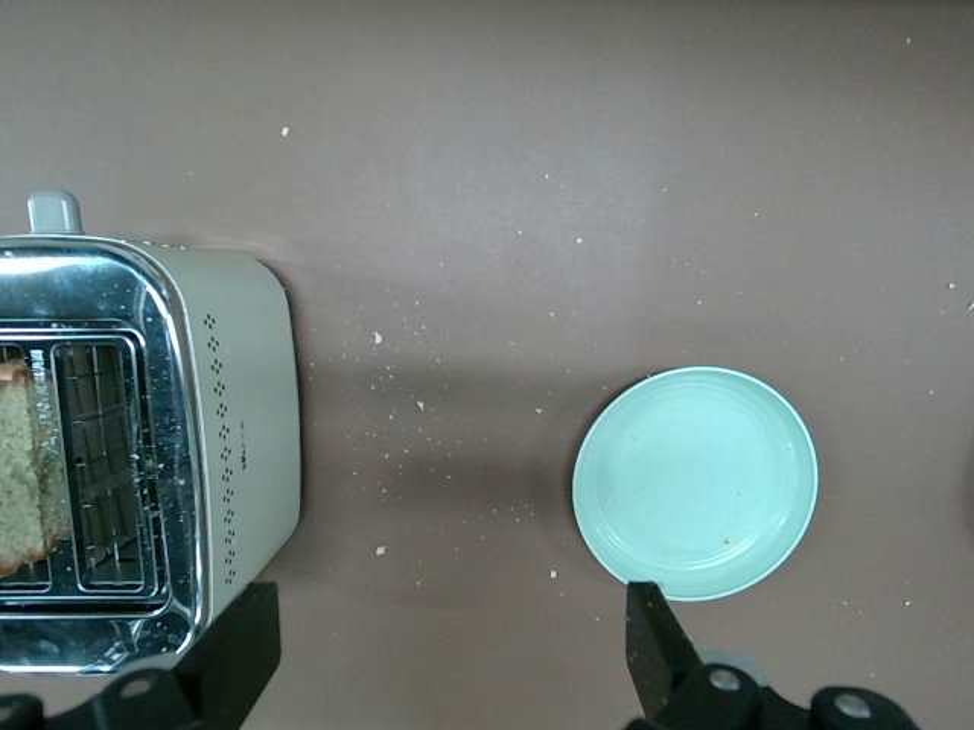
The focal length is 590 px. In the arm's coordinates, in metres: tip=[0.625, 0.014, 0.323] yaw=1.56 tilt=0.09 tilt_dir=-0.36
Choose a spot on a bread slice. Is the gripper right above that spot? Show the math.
Bread slice: at (35, 516)
Where the gripper would land: (491, 379)
Offset right in the picture: about -0.240 m
Offset up in the picture: about -0.036 m
Picture right, in the arm's axes = (cos(yaw), sin(yaw)) = (cos(1.56), sin(1.56)) = (0.011, 1.000)
Picture up, in the arm's axes = (-sin(yaw), cos(yaw)) = (-1.000, 0.011)
Move = offset right * picture right + offset up * picture up = -0.240 * (0.011, 1.000) + (-0.036) * (-1.000, 0.011) = (0.033, -0.240) m
Target = tip + move = (0.625, 0.014) + (0.033, -0.240) = (0.658, -0.226) m
Length of the move = sqrt(0.033^2 + (-0.240)^2) = 0.242 m
Lined up (within 0.02 m)? 0.242 >= 0.02, so no
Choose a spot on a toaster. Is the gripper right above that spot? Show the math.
Toaster: at (157, 349)
Where the gripper would land: (491, 379)
Offset right in the picture: about -0.167 m
Offset up in the picture: about 0.053 m
Picture right, in the arm's axes = (cos(yaw), sin(yaw)) = (cos(1.56), sin(1.56)) = (0.011, 1.000)
Picture up, in the arm's axes = (-sin(yaw), cos(yaw)) = (-1.000, 0.011)
Move = offset right * picture right + offset up * picture up = -0.167 * (0.011, 1.000) + 0.053 * (-1.000, 0.011) = (-0.055, -0.166) m
Target = tip + move = (0.625, 0.014) + (-0.055, -0.166) = (0.570, -0.152) m
Length of the move = sqrt((-0.055)^2 + (-0.166)^2) = 0.175 m
Lined up (within 0.02 m)? 0.175 >= 0.02, so no
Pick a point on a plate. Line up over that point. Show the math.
Plate: at (694, 487)
Where the gripper would land: (491, 379)
Offset right in the picture: about 0.169 m
Offset up in the picture: about -0.094 m
Picture right, in the arm's axes = (cos(yaw), sin(yaw)) = (cos(1.56), sin(1.56)) = (0.011, 1.000)
Picture up, in the arm's axes = (-sin(yaw), cos(yaw)) = (-1.000, 0.011)
Move = offset right * picture right + offset up * picture up = 0.169 * (0.011, 1.000) + (-0.094) * (-1.000, 0.011) = (0.096, 0.168) m
Target = tip + move = (0.625, 0.014) + (0.096, 0.168) = (0.721, 0.182) m
Length of the move = sqrt(0.096^2 + 0.168^2) = 0.193 m
Already lined up (within 0.02 m)? 0.193 >= 0.02, so no
